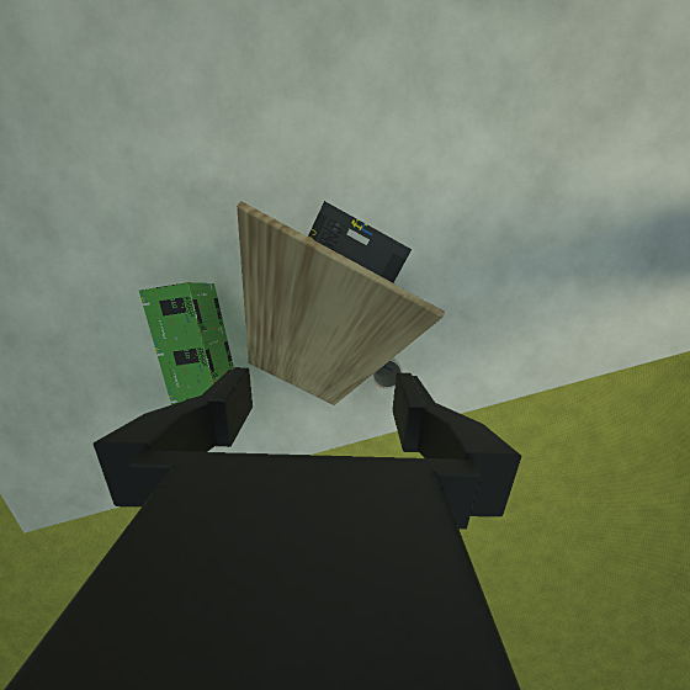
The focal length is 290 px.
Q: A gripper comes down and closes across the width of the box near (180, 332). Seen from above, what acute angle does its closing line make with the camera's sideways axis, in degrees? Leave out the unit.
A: 12
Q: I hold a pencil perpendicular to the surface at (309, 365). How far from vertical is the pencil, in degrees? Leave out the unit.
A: 52
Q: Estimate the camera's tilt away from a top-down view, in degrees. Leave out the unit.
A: 11
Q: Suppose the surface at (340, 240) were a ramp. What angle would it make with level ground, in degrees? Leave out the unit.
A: 0
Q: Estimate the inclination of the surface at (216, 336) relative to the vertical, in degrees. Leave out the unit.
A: 0
